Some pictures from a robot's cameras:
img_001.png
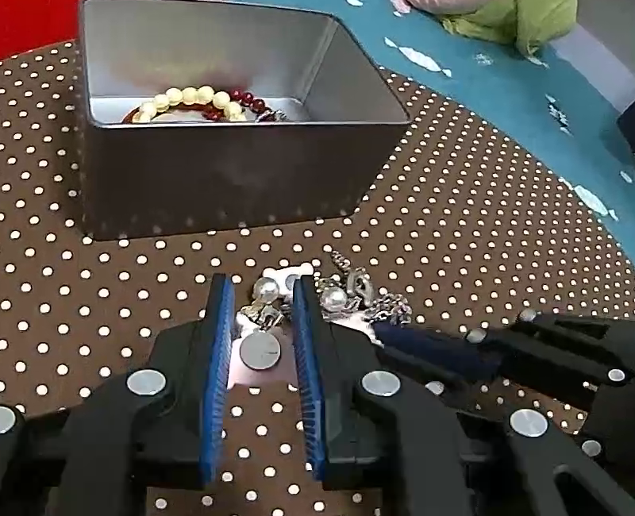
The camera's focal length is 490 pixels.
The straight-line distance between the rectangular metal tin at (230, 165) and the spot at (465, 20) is 1.26 meters.
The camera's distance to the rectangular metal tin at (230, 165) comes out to 0.19 meters.
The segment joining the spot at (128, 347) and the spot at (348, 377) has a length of 0.12 meters.
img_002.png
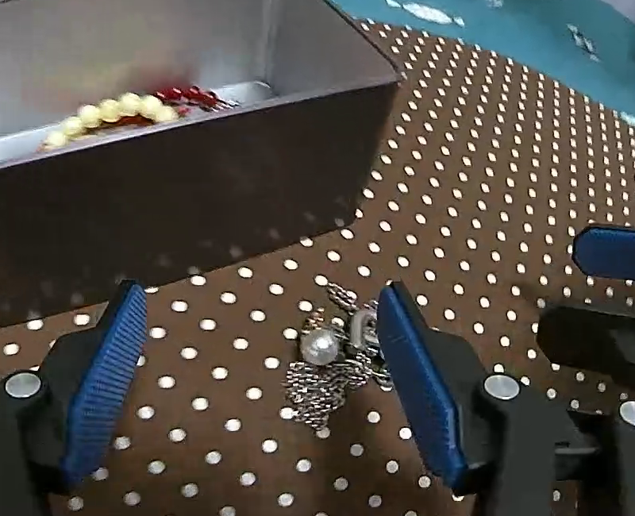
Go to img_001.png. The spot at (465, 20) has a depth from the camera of 1.20 meters.
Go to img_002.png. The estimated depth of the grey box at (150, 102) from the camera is 0.19 meters.
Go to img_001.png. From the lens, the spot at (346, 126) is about 0.20 meters away.
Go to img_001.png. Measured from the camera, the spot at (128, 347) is 0.18 meters away.
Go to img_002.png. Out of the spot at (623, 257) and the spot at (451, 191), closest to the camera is the spot at (623, 257).
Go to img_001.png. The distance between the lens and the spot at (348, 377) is 0.09 meters.
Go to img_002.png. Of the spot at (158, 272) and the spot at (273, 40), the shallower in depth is the spot at (158, 272).
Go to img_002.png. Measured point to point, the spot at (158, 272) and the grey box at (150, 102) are 0.08 meters apart.
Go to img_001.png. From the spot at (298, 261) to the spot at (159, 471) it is 0.17 meters.
